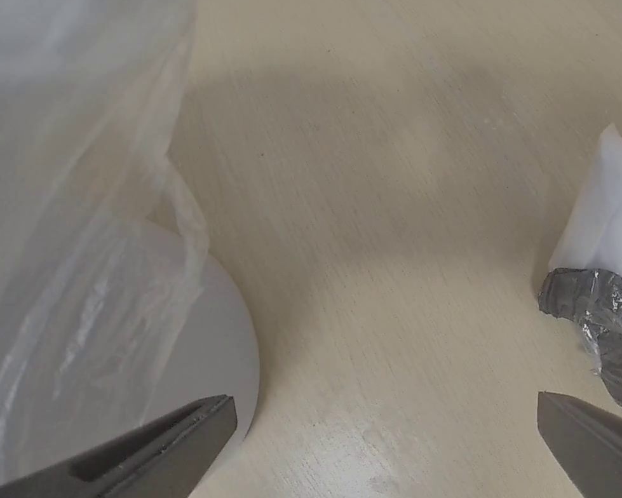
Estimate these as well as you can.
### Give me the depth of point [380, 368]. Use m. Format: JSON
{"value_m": 0.201}

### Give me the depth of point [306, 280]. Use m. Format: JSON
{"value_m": 0.226}

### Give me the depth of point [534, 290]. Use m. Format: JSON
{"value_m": 0.181}

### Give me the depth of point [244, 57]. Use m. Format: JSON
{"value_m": 0.287}

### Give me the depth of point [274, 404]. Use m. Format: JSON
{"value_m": 0.216}

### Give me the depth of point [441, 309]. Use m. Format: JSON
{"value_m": 0.197}

